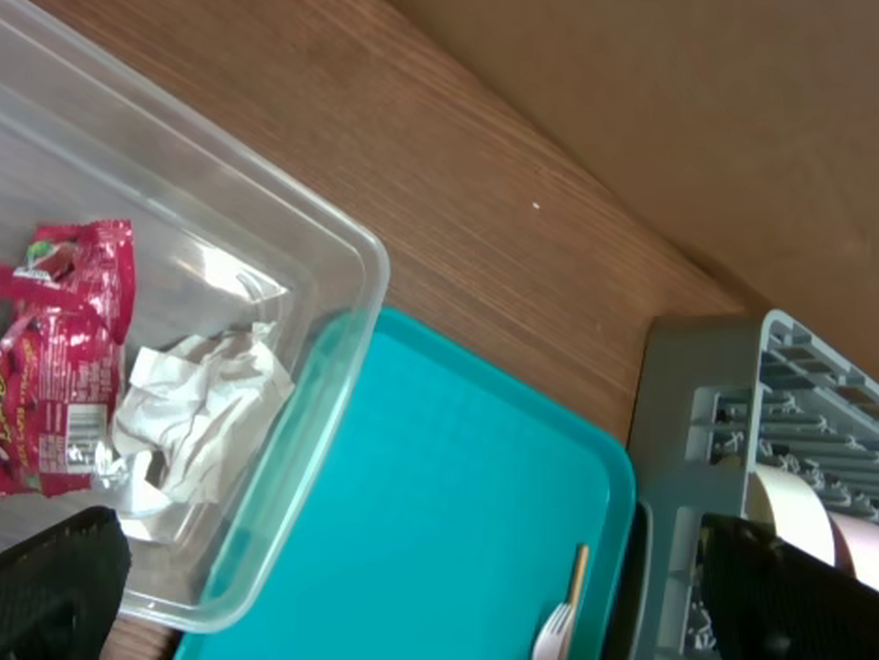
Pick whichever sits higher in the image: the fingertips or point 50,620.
the fingertips
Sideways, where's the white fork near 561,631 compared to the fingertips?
10.7 centimetres right
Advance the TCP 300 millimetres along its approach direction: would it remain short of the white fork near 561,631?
no
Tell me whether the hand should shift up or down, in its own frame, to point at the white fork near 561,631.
down
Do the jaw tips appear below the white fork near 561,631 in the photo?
no
